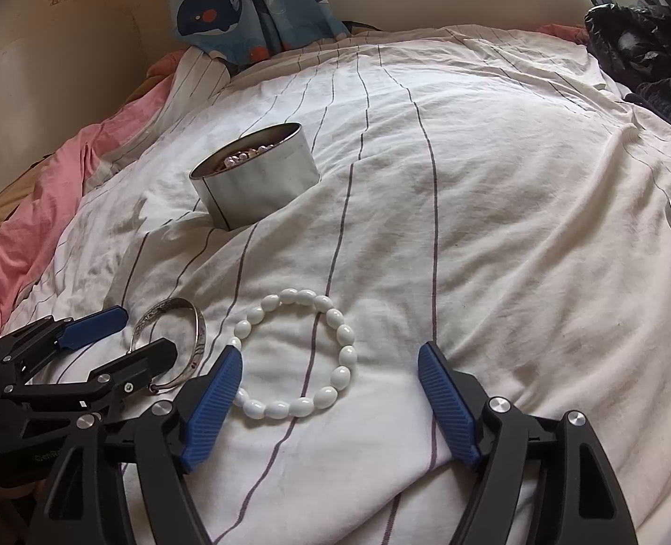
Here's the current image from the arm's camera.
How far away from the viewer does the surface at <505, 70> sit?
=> 391 millimeters
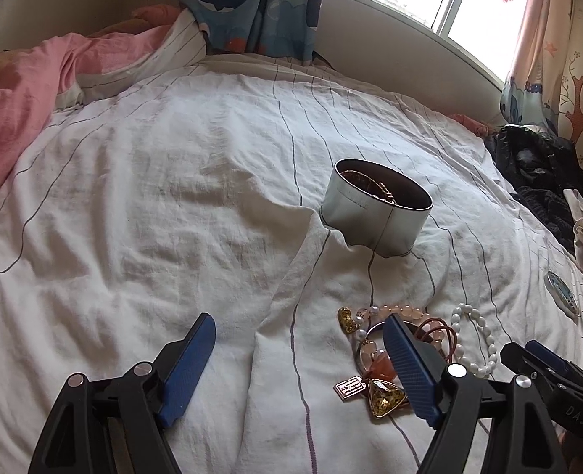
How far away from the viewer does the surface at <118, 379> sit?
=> 60 millimeters
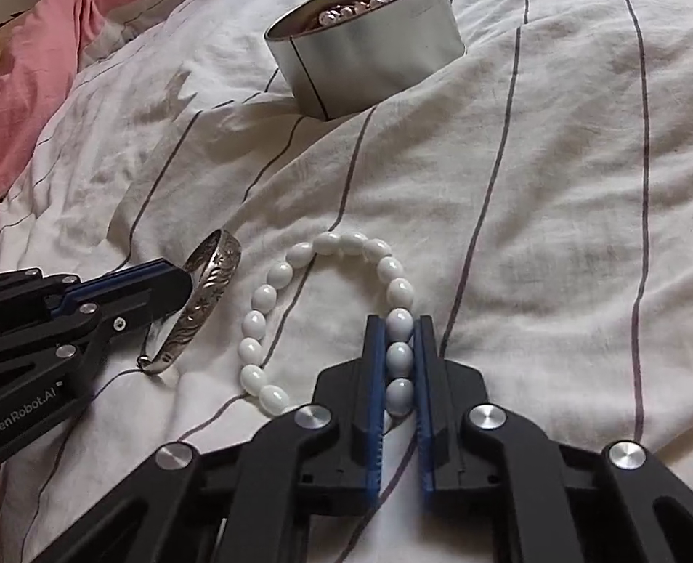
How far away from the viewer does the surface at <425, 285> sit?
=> 132 millimeters
